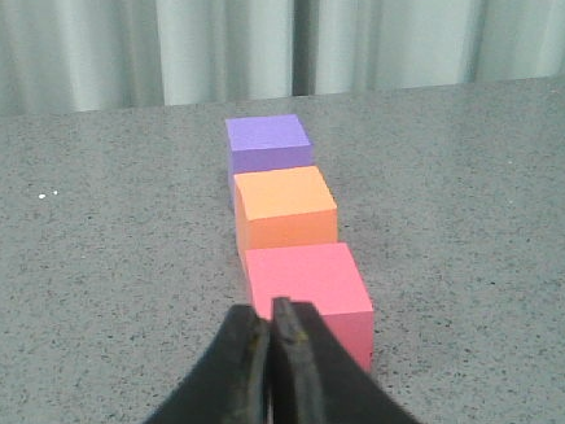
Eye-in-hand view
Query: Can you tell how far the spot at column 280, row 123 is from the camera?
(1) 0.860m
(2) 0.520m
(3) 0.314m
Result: 2
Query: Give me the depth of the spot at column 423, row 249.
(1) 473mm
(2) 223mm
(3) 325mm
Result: 1
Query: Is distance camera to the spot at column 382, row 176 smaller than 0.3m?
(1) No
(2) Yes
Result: 1
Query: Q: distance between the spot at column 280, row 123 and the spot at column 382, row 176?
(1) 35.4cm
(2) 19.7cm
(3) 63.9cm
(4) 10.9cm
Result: 4
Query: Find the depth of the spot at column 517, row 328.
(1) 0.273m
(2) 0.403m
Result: 2
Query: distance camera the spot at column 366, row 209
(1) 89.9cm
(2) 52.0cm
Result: 2
